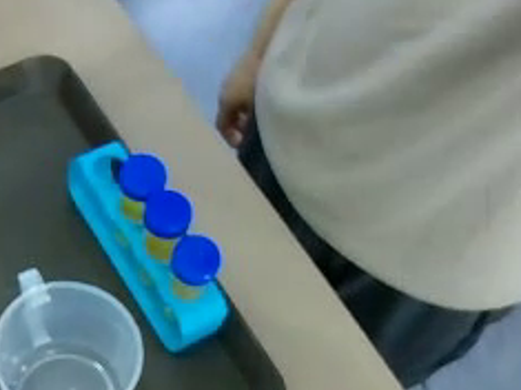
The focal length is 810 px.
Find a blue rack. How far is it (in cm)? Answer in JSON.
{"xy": [182, 322], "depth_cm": 58.6}
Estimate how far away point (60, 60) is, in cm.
71.2
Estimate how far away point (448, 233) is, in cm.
60.5
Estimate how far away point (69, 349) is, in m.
0.595
